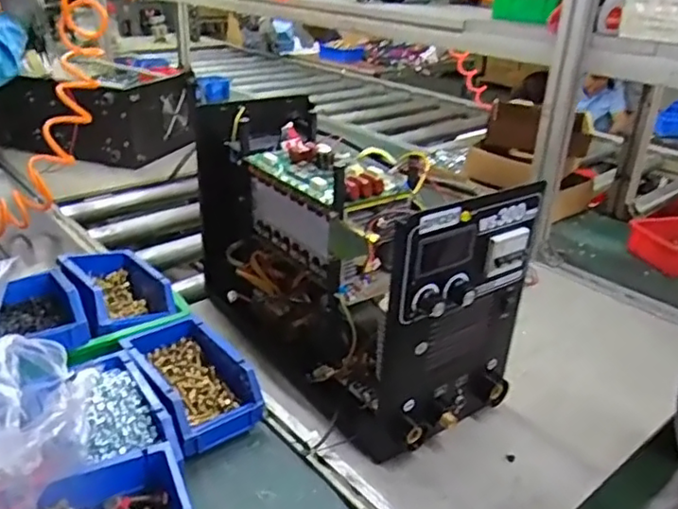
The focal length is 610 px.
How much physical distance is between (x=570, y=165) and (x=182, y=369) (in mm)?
881

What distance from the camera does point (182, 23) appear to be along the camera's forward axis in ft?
7.89

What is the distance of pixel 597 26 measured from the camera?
977 mm

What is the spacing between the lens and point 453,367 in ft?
2.26

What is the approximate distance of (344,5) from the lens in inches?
54.51

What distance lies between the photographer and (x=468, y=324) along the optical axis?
0.66 meters

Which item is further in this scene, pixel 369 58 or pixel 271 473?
pixel 369 58

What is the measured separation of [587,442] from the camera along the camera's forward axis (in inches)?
28.64

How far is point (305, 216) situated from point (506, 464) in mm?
373

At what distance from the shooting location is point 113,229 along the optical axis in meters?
1.21

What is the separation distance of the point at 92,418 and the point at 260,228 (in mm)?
355

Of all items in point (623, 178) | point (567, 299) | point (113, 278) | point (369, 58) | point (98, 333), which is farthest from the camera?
point (369, 58)

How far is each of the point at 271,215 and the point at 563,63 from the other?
52.9 centimetres

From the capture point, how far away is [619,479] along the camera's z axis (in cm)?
145.4

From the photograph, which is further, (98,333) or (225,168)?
(225,168)

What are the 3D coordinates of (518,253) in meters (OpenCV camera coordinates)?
(0.189, -0.001, 0.641)

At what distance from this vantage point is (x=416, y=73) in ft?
8.76

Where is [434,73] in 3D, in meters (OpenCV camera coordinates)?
(0.416, -0.790, 2.661)

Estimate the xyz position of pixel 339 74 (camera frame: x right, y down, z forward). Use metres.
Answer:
(0.004, -0.746, 2.527)

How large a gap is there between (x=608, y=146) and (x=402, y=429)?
1.34 m

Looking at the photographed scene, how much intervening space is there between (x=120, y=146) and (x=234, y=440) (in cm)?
98.7

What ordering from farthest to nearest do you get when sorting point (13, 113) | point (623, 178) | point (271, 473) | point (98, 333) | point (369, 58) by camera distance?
point (369, 58)
point (13, 113)
point (623, 178)
point (98, 333)
point (271, 473)

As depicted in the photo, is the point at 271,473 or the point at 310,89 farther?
the point at 310,89
